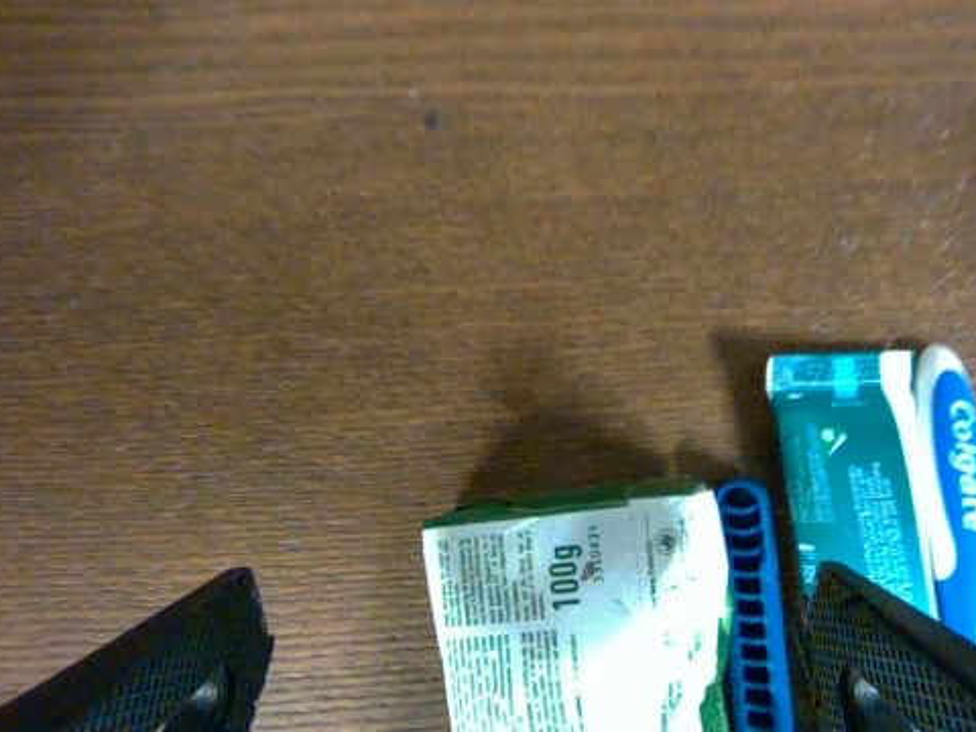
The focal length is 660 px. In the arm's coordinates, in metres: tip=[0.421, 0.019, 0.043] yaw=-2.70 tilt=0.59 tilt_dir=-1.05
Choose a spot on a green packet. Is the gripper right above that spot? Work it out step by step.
Green packet: pixel (576, 578)
Where the gripper would land: (542, 572)
Offset right in the picture ~ 0.006 m
Offset up in the picture ~ -0.001 m
Picture right, in the arm's axes = (cos(yaw), sin(yaw)) = (cos(-2.70), sin(-2.70)) = (-0.904, -0.427)
Picture up, in the arm's axes = (-sin(yaw), cos(yaw)) = (0.427, -0.904)
Move = offset right * picture right + offset up * picture up = 0.006 * (-0.904, -0.427) + (-0.001) * (0.427, -0.904) = (-0.006, -0.002) m
Target = tip + move = (0.421, 0.019) + (-0.006, -0.002) = (0.415, 0.017) m
Length of the move = sqrt((-0.006)**2 + (-0.002)**2) = 0.006 m
Lined up (within 0.02 m)? 0.006 < 0.02, so yes
